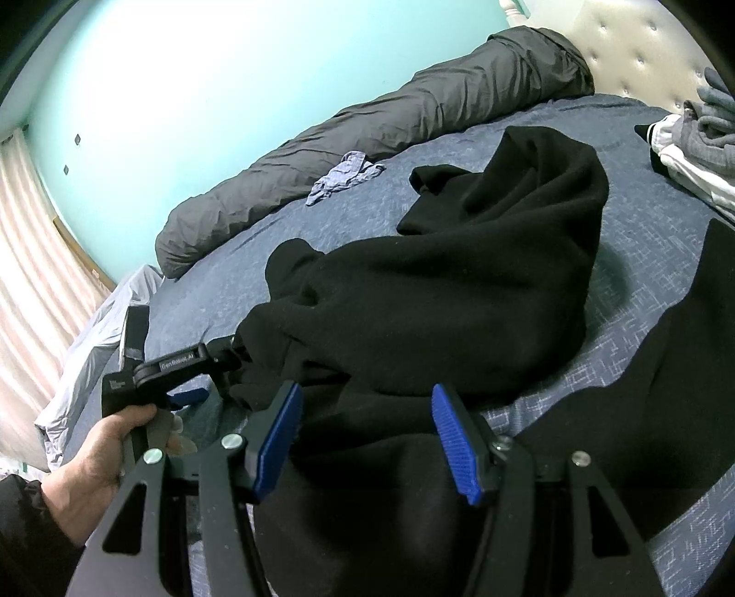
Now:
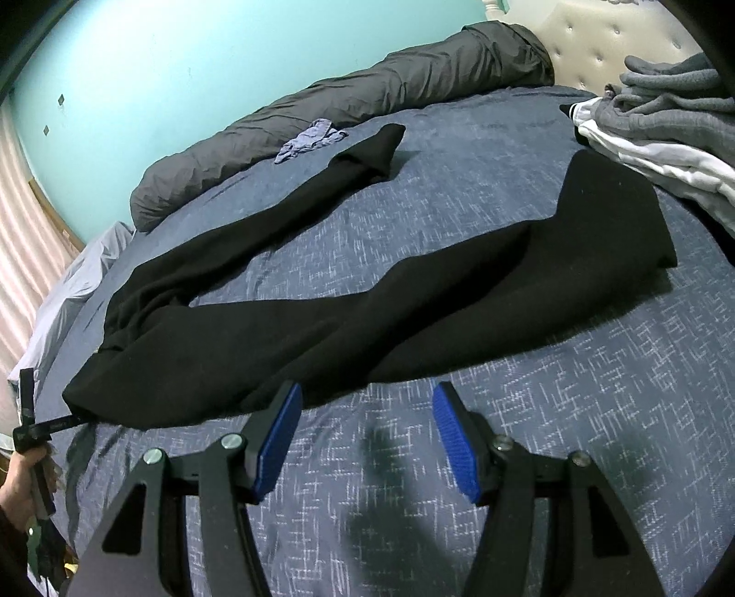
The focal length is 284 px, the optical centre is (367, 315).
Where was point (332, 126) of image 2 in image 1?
[366, 160]
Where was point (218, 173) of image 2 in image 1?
[246, 216]
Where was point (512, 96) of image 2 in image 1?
[559, 111]
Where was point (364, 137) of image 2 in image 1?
[406, 170]
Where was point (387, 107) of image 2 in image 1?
[425, 133]
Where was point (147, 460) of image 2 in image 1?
on the gripper
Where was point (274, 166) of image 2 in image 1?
[306, 209]
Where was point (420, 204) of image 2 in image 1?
hidden
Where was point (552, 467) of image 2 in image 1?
on the gripper
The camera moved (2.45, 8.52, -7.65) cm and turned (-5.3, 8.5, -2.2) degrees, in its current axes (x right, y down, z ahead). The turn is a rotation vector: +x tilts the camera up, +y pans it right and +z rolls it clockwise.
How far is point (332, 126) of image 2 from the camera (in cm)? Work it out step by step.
In image 1: (366, 160)
Lens distortion: too large to triangulate
Depth ≈ 73.2 cm
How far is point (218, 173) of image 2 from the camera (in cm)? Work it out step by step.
In image 1: (246, 216)
Lens distortion: too large to triangulate
Depth ≈ 79.8 cm
